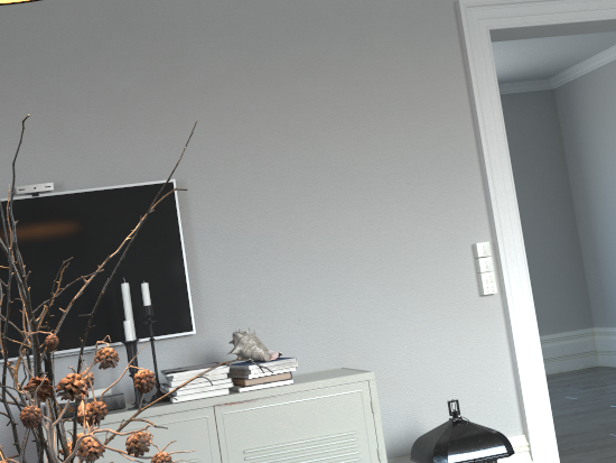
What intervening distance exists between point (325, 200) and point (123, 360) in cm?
103

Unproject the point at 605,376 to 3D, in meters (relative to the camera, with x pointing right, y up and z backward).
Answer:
(2.53, -1.23, -8.57)

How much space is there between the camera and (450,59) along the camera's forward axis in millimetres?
4250

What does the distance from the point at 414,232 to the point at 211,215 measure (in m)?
0.85

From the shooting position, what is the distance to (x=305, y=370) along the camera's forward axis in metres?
3.97

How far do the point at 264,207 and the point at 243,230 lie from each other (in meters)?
0.13

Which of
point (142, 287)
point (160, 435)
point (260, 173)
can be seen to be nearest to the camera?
point (160, 435)

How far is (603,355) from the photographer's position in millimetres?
9292

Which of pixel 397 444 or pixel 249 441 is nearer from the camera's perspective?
pixel 249 441

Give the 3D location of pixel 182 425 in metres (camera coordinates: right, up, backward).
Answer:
(-0.42, -0.65, -3.32)

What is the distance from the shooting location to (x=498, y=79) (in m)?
9.14

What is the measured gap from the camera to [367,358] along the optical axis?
13.3ft

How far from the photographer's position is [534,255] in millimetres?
9378

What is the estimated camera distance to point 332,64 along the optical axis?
162 inches

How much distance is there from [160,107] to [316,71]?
26.2 inches

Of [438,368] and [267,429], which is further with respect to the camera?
[438,368]

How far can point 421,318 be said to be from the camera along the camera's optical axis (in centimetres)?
411

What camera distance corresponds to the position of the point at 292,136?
4.05 m

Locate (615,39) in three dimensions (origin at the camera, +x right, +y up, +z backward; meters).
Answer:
(2.51, 1.56, -8.17)

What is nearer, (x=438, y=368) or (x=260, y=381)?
(x=260, y=381)

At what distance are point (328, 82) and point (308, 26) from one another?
0.25 meters

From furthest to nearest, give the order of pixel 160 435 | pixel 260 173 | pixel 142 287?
pixel 260 173, pixel 142 287, pixel 160 435

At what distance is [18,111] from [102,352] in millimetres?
2752
